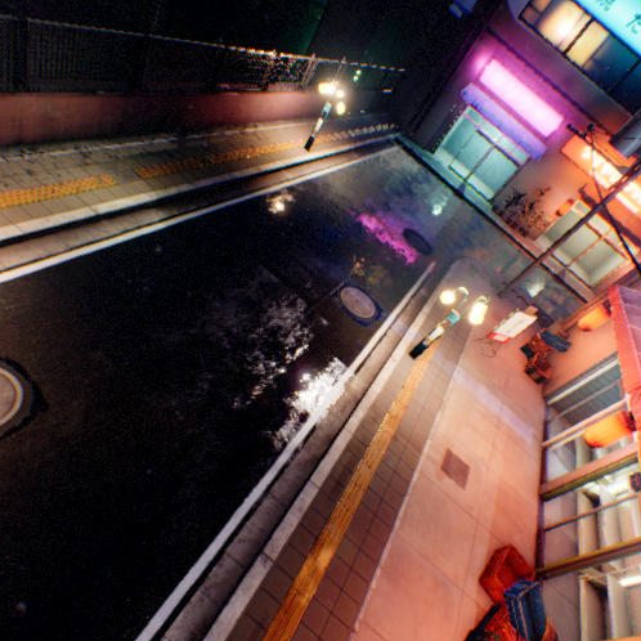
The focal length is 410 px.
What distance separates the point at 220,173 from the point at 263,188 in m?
1.41

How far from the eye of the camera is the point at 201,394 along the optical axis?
6.99 m

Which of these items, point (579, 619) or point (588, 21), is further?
point (588, 21)

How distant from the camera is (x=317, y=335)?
9402 millimetres

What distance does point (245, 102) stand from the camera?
520 inches

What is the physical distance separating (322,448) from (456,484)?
304 cm

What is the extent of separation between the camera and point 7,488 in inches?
195

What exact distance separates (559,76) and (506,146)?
512 centimetres

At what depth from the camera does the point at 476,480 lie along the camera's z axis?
851 cm

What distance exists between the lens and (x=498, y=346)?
40.1 ft

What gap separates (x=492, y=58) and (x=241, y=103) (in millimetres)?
14466

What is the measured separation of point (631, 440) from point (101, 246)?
1123 centimetres

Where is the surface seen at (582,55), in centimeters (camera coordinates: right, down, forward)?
(1214, -1213, 1934)

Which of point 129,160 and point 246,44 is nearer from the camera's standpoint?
point 129,160

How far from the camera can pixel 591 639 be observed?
23.2 feet

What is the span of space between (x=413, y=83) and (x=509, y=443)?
2133 centimetres

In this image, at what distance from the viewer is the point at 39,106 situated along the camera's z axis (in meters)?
8.19

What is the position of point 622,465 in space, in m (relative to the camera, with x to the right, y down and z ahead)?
(6.15, 2.95, 7.89)

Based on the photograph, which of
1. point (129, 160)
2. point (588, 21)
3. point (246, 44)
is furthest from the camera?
point (246, 44)

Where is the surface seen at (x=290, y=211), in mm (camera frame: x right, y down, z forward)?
(-847, -3137, 12376)

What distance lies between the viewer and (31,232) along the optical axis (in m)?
7.28

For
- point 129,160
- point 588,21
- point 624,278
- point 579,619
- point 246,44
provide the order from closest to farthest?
point 579,619 < point 129,160 < point 624,278 < point 588,21 < point 246,44
